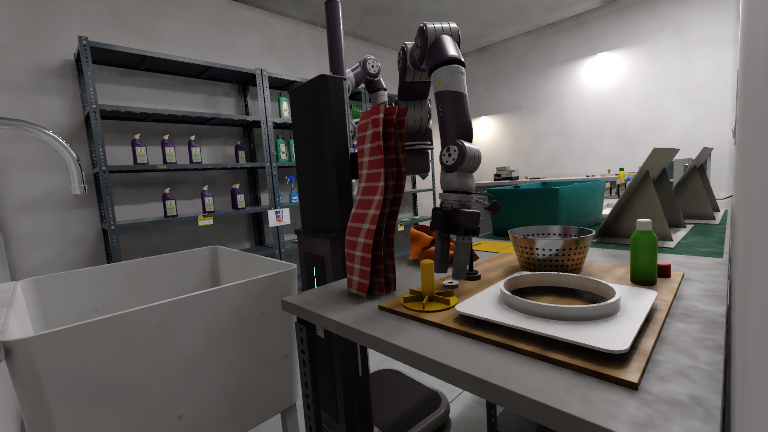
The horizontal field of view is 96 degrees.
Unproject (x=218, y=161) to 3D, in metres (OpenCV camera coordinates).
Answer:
(-1.527, -0.503, 3.198)

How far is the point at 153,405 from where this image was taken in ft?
2.050

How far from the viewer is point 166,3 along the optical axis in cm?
287.2

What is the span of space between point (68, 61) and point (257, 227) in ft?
6.020

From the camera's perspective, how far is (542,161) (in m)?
4.526

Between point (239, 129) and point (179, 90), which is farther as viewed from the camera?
point (239, 129)

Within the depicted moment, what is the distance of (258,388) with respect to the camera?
769 millimetres

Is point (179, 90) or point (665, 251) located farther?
point (179, 90)

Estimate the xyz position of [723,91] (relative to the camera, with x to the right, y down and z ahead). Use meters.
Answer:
(3.218, -1.180, 3.285)

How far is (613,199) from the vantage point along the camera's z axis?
219.7 cm

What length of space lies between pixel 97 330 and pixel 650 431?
739 mm

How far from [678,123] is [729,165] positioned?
593mm

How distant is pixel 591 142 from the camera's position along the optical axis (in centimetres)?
410.6

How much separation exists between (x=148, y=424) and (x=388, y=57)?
483.9cm

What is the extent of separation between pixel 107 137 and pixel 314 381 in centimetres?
286.7

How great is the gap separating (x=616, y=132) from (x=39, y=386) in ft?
15.701

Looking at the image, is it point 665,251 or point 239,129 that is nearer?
point 665,251

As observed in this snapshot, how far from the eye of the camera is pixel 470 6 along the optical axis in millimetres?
3682

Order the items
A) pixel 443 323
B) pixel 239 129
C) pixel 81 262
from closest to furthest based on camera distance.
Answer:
1. pixel 443 323
2. pixel 81 262
3. pixel 239 129

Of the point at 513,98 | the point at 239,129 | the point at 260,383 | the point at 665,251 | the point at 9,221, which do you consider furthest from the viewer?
the point at 513,98

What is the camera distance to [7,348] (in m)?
0.498

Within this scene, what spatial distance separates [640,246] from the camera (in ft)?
2.024

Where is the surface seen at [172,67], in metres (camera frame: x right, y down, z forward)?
(-1.687, -1.185, 2.764)
